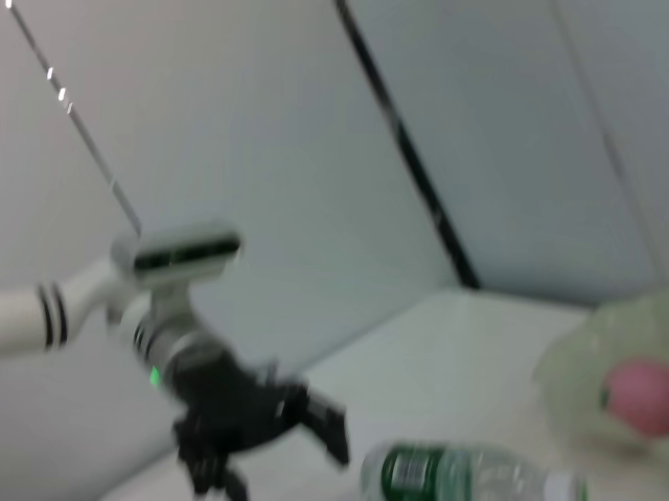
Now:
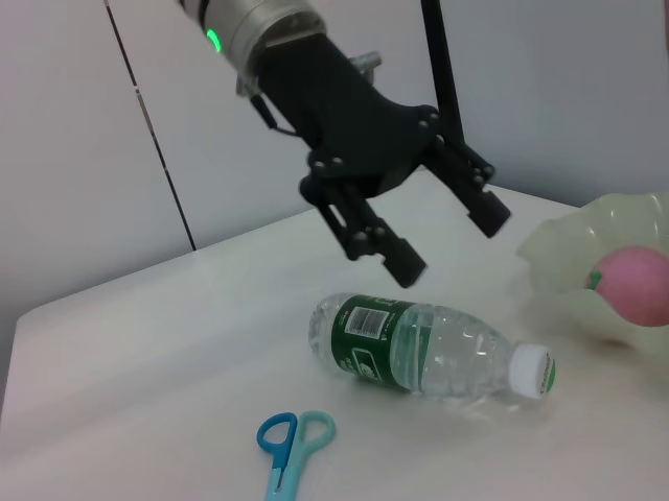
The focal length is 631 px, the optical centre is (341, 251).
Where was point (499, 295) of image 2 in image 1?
[528, 415]
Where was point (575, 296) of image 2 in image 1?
[589, 418]
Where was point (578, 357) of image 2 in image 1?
[608, 470]
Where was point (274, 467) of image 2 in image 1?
out of view
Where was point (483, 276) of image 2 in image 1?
[511, 395]
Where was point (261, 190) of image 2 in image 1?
[295, 336]
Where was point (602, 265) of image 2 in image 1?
[610, 380]
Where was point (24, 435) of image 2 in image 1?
out of view
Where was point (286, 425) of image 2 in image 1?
out of view
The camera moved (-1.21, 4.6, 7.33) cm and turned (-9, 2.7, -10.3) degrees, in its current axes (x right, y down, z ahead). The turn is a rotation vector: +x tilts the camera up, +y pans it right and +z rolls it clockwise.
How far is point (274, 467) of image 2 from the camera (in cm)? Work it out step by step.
In image 1: out of view, so can't triangulate
Estimated depth ≈ 39.6 cm
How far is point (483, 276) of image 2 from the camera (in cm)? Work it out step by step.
In image 1: (511, 395)
Lens distortion: small
Without the rotation = (511, 395) rotated by (9, -2.7, 10.3) degrees = (457, 317)
Disparity in y = 317 - 276 = 41 px
Pixels from centre = 317 - 251 = 66 px
Depth = (focal length · move down - pixels from centre · move ahead) / disparity = (631 · 4.6 - 66 · 7.33) / 41 = (2902.6 - 483.78) / 41 = 2418.82 / 41 = 59.0 cm
